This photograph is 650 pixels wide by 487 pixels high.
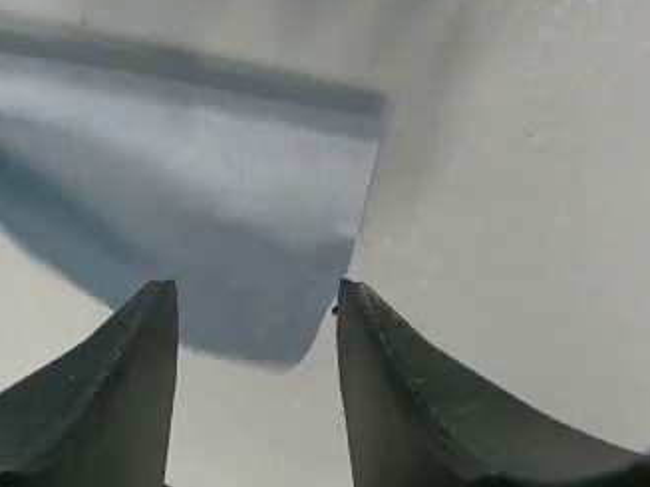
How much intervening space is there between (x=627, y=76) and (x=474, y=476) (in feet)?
0.386

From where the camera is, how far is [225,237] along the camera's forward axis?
0.636 feet

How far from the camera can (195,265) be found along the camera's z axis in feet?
0.661

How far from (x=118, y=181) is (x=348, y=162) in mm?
57

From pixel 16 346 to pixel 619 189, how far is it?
0.579 ft

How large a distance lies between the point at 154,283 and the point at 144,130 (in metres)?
0.051

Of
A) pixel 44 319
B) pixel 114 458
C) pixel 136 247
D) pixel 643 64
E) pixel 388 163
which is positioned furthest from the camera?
pixel 44 319

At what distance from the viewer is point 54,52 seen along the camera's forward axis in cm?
16.7

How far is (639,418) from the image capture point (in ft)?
0.702

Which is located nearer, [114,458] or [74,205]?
[114,458]

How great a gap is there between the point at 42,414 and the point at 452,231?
0.119 meters

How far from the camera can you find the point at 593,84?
0.156 meters

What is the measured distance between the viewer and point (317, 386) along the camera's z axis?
226mm

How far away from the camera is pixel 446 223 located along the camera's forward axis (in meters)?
0.182

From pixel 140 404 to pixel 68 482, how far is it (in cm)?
3.6

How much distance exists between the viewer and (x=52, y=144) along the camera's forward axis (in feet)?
0.596

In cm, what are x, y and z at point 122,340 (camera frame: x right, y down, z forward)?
(-2.8, 1.4, 10.8)

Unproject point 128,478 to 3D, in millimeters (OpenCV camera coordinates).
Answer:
(-24, 29, 96)

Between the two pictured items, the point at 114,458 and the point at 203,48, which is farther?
the point at 203,48

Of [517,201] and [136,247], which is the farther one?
[136,247]

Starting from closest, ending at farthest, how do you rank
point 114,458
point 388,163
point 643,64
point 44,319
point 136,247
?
point 114,458, point 643,64, point 388,163, point 136,247, point 44,319

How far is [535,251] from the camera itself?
0.604ft

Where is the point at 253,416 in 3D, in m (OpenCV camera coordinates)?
(-0.022, 0.053, 0.239)
